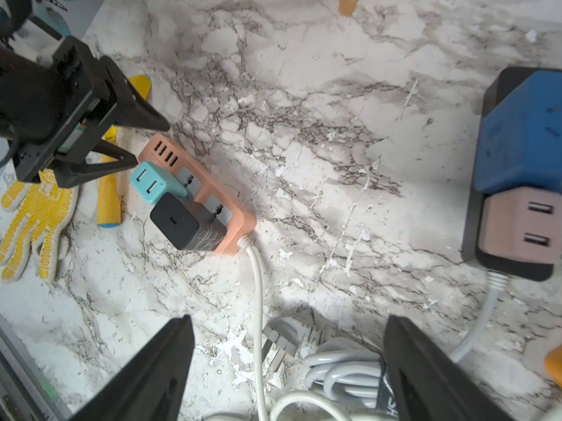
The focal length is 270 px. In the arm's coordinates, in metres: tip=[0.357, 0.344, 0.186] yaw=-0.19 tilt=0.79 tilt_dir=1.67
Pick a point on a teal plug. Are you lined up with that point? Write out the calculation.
Teal plug: at (155, 183)
Going straight down, the gripper lands at: (331, 293)
Offset right in the picture ≈ -0.146 m
Offset up in the picture ≈ 0.088 m
Picture right, in the arm's axes = (cos(yaw), sin(yaw)) = (cos(-0.19), sin(-0.19)) = (0.982, -0.189)
Picture up, in the arm's axes = (-sin(yaw), cos(yaw)) = (0.189, 0.982)
Move = offset right · picture right + offset up · picture up = -0.146 · (0.982, -0.189) + 0.088 · (0.189, 0.982) = (-0.127, 0.114) m
Goal = tip + move = (0.357, 0.344) + (-0.127, 0.114) = (0.230, 0.458) m
Distance to move = √((-0.127)² + 0.114²) = 0.171 m
Lined up (within 0.02 m)? 0.171 ≥ 0.02, so no
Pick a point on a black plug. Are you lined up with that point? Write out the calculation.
Black plug: at (186, 222)
Going straight down, the gripper lands at: (331, 293)
Offset right in the picture ≈ -0.108 m
Offset up in the picture ≈ 0.054 m
Picture right, in the arm's axes = (cos(yaw), sin(yaw)) = (cos(-0.19), sin(-0.19)) = (0.982, -0.189)
Picture up, in the arm's axes = (-sin(yaw), cos(yaw)) = (0.189, 0.982)
Move = offset right · picture right + offset up · picture up = -0.108 · (0.982, -0.189) + 0.054 · (0.189, 0.982) = (-0.096, 0.073) m
Goal = tip + move = (0.357, 0.344) + (-0.096, 0.073) = (0.261, 0.417) m
Distance to move = √((-0.096)² + 0.073²) = 0.121 m
Lined up (within 0.02 m)? 0.121 ≥ 0.02, so no
